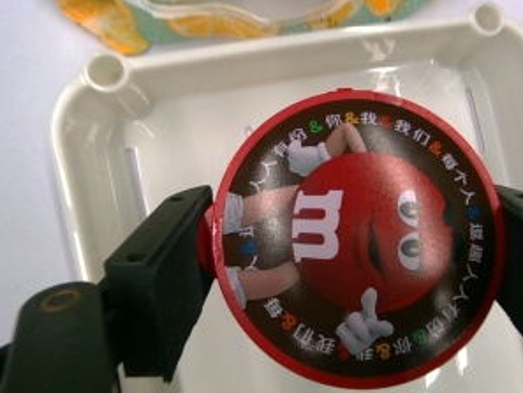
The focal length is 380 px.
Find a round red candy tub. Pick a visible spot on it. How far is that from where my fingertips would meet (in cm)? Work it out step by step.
Where the fingertips would meet: pixel (343, 203), depth: about 11.2 cm
Round red candy tub: pixel (354, 238), depth: about 8.2 cm
Forward = object depth - fingertip depth = 8.2 - 11.2 = -3.0 cm
Right of the fingertips: about 0.0 cm
Down from the fingertips: about 0.6 cm
Distance = sqrt(forward^2 + right^2 + down^2) = sqrt((-3.0)^2 + 0.0^2 + 0.6^2) = 3.1 cm
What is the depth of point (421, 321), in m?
0.08
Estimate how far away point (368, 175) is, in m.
0.08
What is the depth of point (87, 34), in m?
0.18
